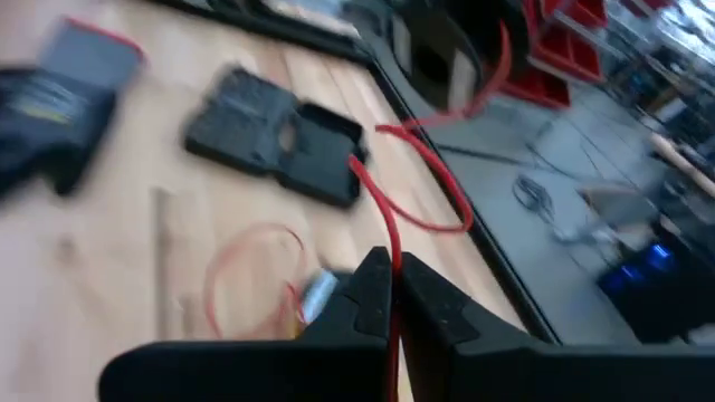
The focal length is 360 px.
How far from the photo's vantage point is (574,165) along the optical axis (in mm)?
3494

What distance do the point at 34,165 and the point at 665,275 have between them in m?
2.540

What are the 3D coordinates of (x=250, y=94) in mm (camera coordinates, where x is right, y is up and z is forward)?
(-125, 125, 415)

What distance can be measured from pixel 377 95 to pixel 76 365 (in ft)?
1.752

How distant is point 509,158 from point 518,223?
0.826 meters

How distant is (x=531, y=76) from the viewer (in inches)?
120.28

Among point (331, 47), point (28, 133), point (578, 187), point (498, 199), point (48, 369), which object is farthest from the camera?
point (578, 187)

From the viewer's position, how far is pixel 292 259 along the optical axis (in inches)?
12.45

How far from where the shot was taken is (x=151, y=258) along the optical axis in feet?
0.851

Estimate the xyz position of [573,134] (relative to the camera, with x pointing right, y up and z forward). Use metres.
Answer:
(2.479, 0.796, 4.169)

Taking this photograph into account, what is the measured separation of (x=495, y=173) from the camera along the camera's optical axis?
8.356ft

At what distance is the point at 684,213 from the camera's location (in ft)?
6.640

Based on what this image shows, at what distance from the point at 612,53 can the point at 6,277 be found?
4.117 m

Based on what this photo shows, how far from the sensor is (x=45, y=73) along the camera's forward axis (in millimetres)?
301

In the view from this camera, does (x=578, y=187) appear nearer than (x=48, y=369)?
No

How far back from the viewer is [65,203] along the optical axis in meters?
0.256

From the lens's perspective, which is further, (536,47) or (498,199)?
(536,47)

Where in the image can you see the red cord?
(448, 180)
